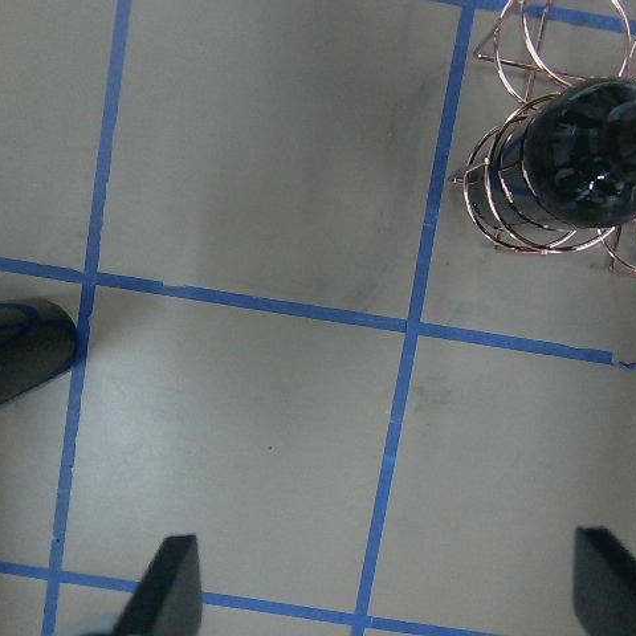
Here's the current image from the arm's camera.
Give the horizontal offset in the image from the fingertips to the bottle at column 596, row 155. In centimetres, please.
right: 10.4cm
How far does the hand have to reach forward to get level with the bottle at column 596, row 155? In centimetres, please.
12.5cm
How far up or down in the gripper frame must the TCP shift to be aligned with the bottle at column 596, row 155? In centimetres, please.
up: 12.1cm
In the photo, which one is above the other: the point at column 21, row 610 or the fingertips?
the fingertips
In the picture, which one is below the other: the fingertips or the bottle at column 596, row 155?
the fingertips
